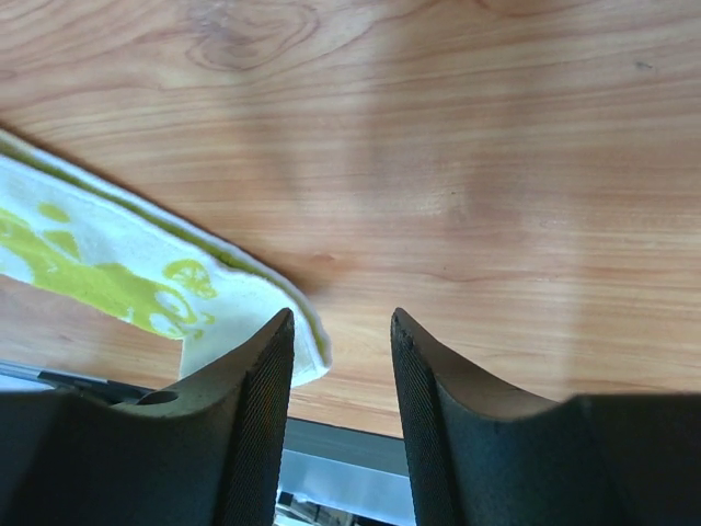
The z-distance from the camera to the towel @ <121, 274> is nine inches.
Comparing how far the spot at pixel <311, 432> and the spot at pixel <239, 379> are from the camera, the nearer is the spot at pixel <239, 379>.
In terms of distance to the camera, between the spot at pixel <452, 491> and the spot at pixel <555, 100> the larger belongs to the spot at pixel <555, 100>.
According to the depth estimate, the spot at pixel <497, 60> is four inches from the camera.
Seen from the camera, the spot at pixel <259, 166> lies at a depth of six inches.
